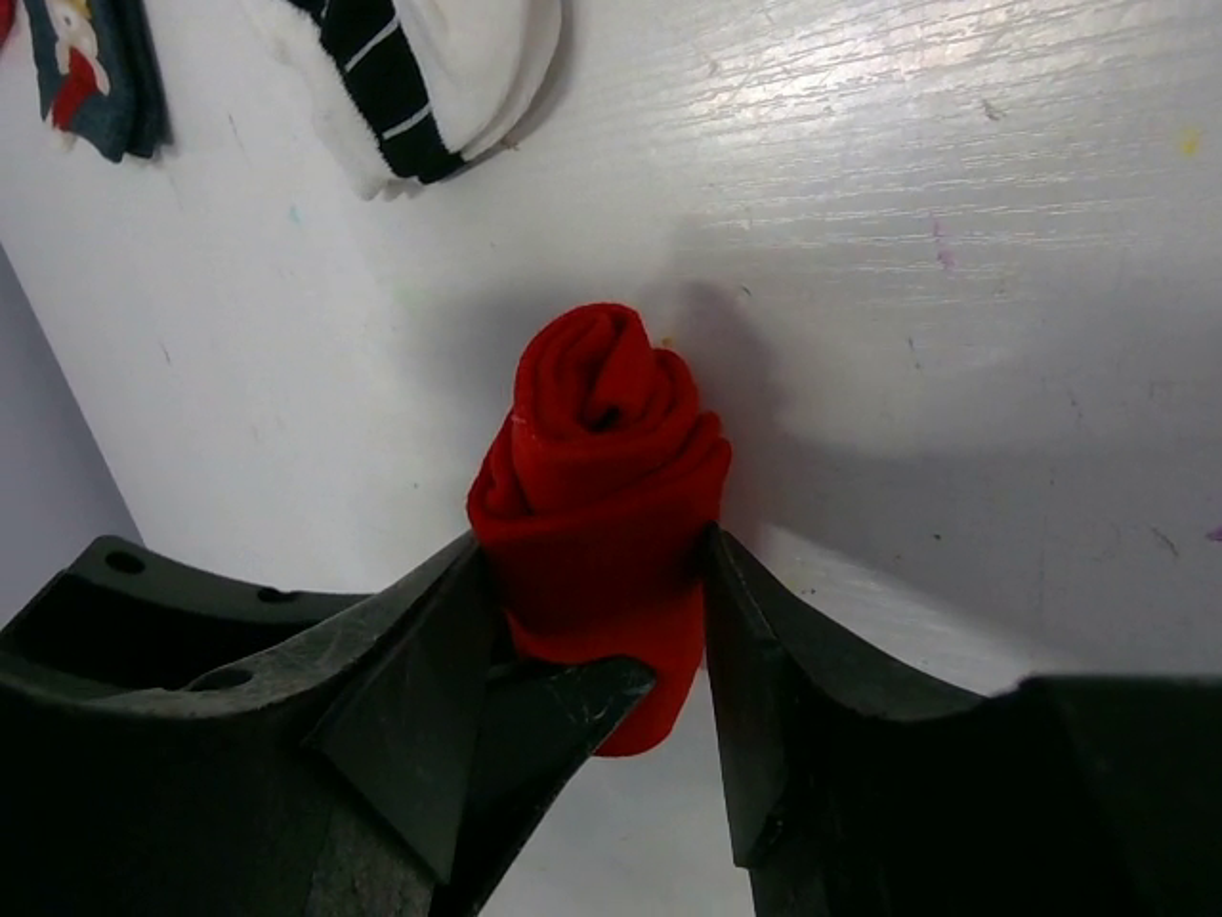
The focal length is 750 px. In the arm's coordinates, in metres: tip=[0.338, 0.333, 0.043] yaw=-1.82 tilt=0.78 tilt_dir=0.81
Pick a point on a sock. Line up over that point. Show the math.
Sock: at (596, 491)
Spot straight below the gripper: (690, 487)
Error right in the picture: about 0.005 m (as if seen from straight overhead; perspective puts the point's pixel left of the landing spot)
Error up in the picture: about 0.019 m
Picture right, in the arm's axes = (cos(yaw), sin(yaw)) = (cos(-1.82), sin(-1.82)) = (-0.247, -0.969)
Picture up, in the arm's axes = (-sin(yaw), cos(yaw)) = (0.969, -0.247)
Move = error right * picture right + error up * picture up = 0.005 * (-0.247, -0.969) + 0.019 * (0.969, -0.247) = (0.017, -0.010) m
Target = tip + move = (0.338, 0.333) + (0.017, -0.010) = (0.355, 0.323) m
Distance to move = sqrt(0.017^2 + (-0.010)^2) = 0.01972 m
Lined up already (within 0.02 m)? 0.01972 < 0.02, so yes
